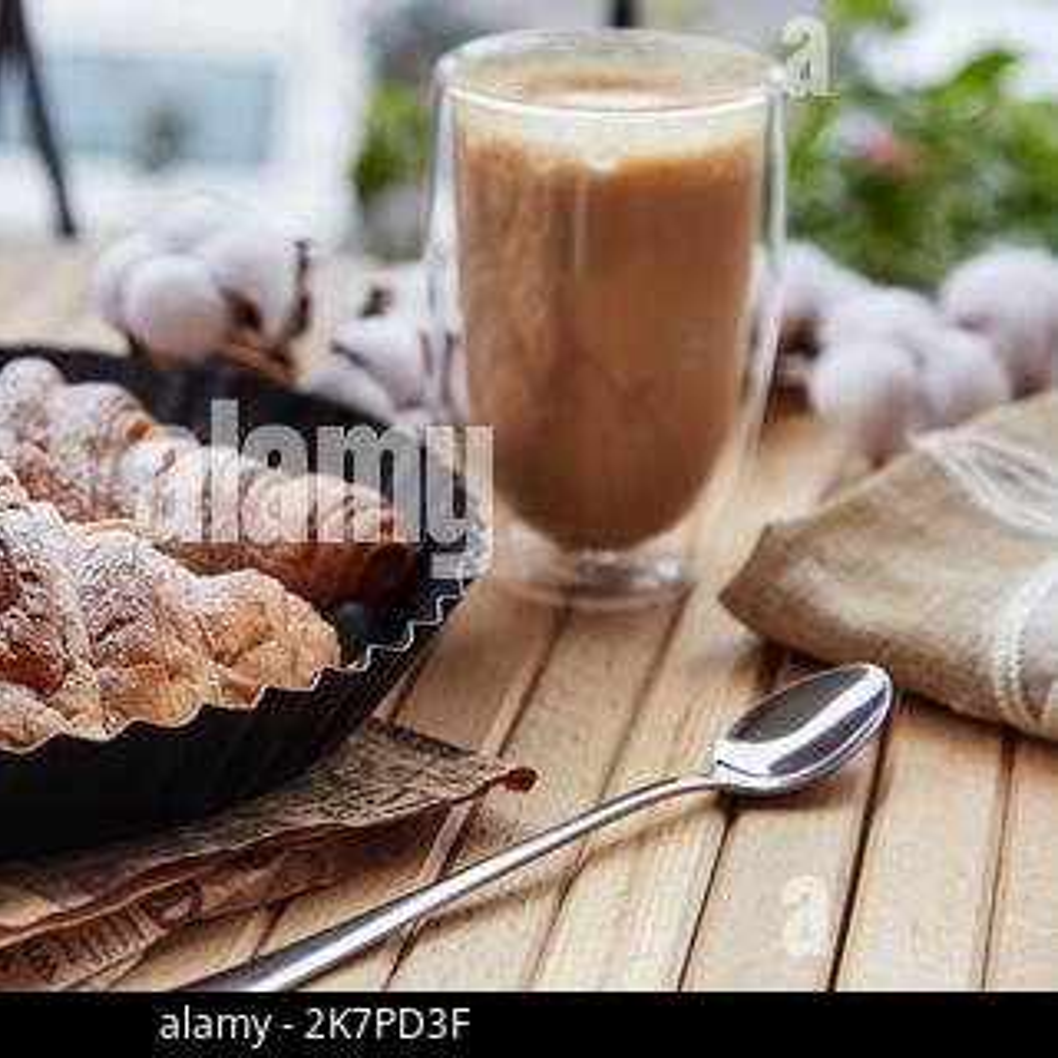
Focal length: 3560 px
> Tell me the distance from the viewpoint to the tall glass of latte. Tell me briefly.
Around 730 millimeters.
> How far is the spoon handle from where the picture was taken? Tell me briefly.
Maybe 608 millimeters.
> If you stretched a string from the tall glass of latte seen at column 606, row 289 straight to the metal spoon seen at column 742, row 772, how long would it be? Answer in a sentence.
My estimate is 119 millimeters.
